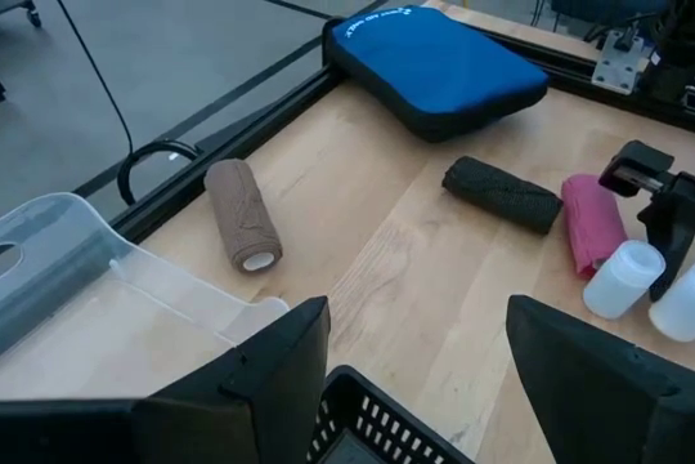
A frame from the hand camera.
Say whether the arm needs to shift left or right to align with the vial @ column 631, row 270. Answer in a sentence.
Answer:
Relative to the gripper, the vial @ column 631, row 270 is on the right.
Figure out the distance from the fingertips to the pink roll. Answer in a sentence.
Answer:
Distance from the claw tips to the pink roll is estimated at 28.5 cm.
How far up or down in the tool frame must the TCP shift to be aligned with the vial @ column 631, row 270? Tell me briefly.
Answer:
Move 6.4 cm down.
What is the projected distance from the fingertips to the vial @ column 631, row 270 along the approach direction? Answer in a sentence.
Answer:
Counting only the direction the gripper points, the vial @ column 631, row 270 is ahead of the jaw tips by 16.5 cm.
